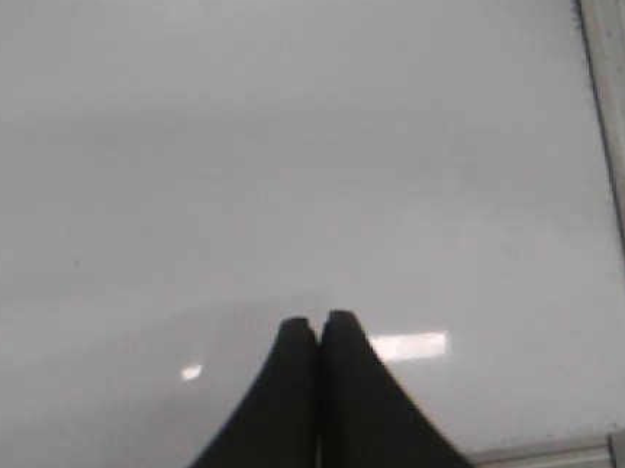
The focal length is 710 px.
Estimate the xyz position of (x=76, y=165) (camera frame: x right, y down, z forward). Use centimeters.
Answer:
(-6.3, -1.8, 18.8)

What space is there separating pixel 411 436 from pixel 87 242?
0.420 feet

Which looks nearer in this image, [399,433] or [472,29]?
[399,433]

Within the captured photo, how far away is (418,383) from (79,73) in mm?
120

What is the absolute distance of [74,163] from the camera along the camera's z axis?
18.8 centimetres

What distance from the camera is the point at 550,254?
187mm

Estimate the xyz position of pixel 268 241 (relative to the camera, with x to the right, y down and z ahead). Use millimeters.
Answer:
(-11, 2, 187)

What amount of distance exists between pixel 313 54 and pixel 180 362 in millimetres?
89

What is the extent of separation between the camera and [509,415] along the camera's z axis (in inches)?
6.91

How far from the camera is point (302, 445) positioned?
0.081 meters

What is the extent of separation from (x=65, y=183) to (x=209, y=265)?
44 mm

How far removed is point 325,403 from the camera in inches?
3.67

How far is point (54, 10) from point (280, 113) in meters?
0.068

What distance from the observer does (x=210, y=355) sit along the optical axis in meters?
0.184

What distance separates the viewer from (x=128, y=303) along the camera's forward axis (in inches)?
7.31

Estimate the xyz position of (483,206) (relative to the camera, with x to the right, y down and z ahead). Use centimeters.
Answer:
(4.6, -0.7, 18.8)

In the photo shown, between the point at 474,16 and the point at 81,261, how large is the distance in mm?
125

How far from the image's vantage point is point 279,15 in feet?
0.628

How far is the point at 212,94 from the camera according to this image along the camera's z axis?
0.190 m

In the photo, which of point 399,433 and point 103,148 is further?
point 103,148
